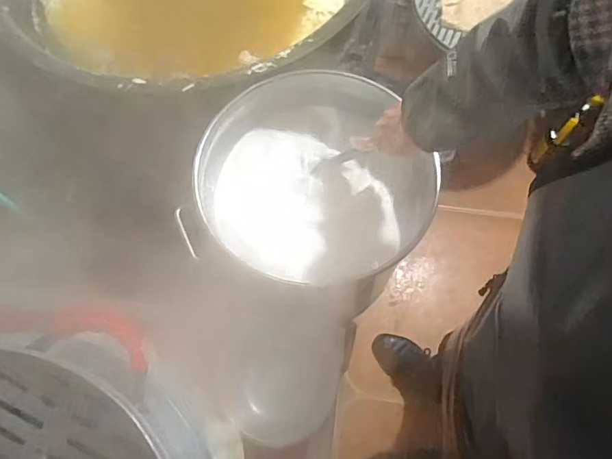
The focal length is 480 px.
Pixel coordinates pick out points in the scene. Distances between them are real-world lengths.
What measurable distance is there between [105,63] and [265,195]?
0.458 m

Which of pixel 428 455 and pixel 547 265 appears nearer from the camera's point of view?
pixel 547 265

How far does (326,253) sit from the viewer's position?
0.795 meters

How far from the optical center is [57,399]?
452 mm

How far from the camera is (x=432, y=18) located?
123.5 cm

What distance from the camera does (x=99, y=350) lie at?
0.493 metres

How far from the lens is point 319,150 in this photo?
85.2cm

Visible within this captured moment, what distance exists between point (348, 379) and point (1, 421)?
3.379 feet

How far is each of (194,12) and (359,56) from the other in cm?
36.0

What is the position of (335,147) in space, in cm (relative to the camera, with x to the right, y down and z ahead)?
(5.2, -14.6, 85.1)

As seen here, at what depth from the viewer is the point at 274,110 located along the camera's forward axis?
838 millimetres

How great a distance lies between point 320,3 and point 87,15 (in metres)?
0.462

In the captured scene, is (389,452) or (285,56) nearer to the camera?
(285,56)

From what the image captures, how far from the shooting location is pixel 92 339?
19.81 inches

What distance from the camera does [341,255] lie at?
79.3 cm

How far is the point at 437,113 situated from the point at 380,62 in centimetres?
131.9

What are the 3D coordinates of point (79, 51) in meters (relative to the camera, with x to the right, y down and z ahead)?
(-0.448, -0.350, 0.942)

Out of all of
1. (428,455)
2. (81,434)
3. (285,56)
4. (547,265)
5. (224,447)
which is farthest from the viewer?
(428,455)

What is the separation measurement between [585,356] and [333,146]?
646 millimetres

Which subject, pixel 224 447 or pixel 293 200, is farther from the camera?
pixel 293 200

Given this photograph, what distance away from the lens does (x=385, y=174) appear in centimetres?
81.6

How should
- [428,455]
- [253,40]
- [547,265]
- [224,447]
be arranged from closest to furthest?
[547,265] → [224,447] → [253,40] → [428,455]

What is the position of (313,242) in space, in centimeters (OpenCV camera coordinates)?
(1.2, 2.2, 80.4)
